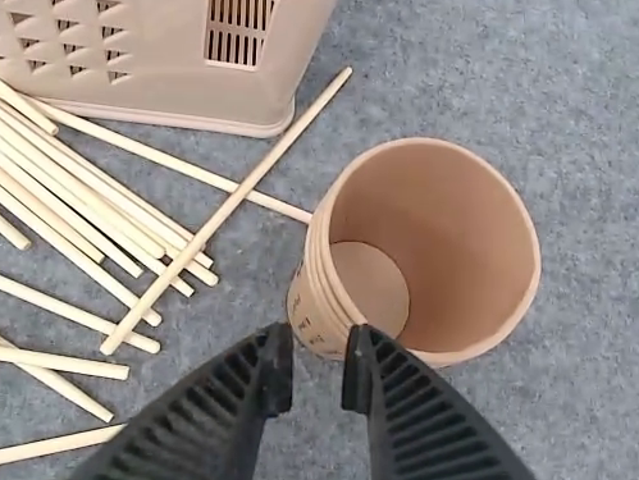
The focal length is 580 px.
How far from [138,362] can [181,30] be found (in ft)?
0.454

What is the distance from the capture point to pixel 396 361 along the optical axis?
12.3 centimetres

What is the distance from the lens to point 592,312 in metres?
0.317

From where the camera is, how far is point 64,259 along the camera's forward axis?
0.846 feet

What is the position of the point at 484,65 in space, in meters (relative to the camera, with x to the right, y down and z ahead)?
(0.101, -0.106, 0.352)

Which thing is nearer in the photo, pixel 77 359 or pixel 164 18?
pixel 164 18

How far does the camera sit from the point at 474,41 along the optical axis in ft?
1.168

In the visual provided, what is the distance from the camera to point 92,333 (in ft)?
0.824

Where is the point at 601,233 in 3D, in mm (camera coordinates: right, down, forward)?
(166, -4, 336)

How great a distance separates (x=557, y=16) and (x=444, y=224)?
9.18 inches

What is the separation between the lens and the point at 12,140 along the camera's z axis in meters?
0.262

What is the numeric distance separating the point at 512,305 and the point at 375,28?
213 millimetres

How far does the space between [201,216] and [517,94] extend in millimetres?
208

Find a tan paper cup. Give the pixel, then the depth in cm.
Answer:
(428, 236), 24.4 cm

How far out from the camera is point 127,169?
27.7cm

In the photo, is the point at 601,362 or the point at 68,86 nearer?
the point at 68,86

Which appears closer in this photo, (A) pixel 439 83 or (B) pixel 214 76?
(B) pixel 214 76

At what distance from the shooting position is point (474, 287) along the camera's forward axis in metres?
0.219
